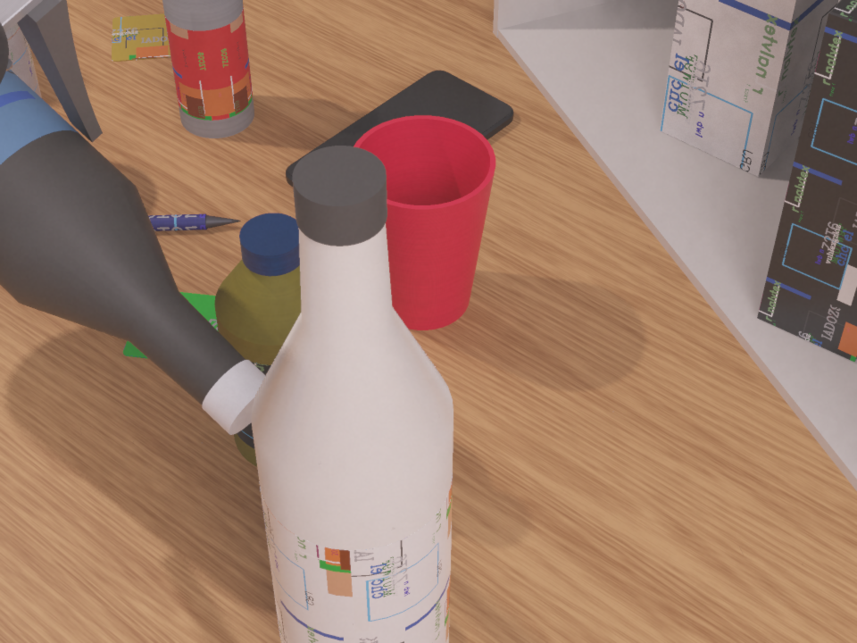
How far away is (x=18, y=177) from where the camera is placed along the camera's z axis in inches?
25.08

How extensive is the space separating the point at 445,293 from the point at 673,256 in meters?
0.154

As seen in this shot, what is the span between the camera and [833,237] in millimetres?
757

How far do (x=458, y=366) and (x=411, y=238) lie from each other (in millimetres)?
86

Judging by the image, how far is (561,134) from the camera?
0.955 metres

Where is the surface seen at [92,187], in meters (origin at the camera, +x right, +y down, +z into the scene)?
(-0.150, -0.060, 0.642)

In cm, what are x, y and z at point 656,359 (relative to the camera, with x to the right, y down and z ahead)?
(12.9, 2.1, 81.4)

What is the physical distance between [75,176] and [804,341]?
1.359ft

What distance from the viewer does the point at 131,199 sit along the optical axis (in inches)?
25.90

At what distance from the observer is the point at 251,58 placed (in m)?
1.014

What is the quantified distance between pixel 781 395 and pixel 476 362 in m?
0.169

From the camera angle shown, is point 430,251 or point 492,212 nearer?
point 430,251

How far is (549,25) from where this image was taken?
103.0 cm

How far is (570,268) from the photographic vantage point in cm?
86.6

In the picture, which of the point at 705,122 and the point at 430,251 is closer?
the point at 430,251

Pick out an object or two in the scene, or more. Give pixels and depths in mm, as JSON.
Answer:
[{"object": "bottle", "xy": [103, 256], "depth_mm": 638}]

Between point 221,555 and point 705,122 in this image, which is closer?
point 221,555

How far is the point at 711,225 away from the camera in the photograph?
88.2 centimetres
